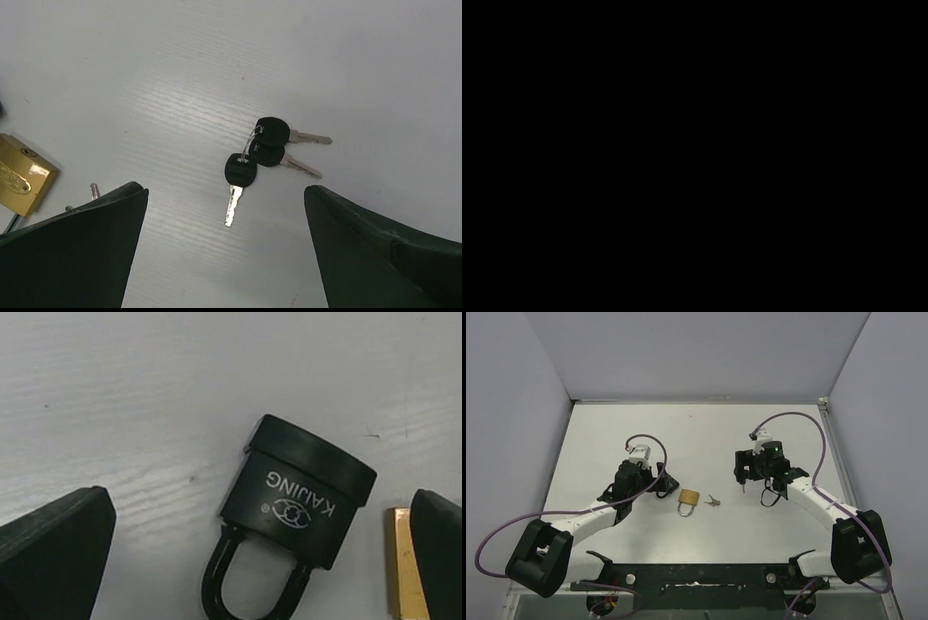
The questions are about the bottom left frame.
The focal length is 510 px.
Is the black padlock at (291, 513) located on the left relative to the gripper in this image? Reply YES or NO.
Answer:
NO
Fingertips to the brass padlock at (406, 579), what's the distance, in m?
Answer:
roughly 0.113 m
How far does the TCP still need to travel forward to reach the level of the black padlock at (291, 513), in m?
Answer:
roughly 0.028 m
